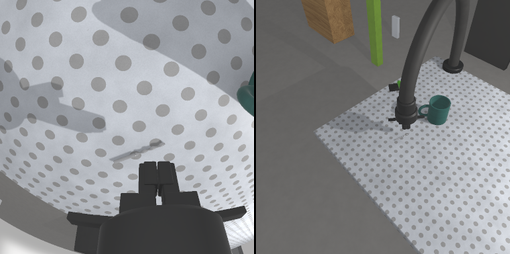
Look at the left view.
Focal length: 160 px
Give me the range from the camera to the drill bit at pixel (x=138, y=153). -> About 153 mm
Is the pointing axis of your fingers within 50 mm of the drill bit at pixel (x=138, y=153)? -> Yes
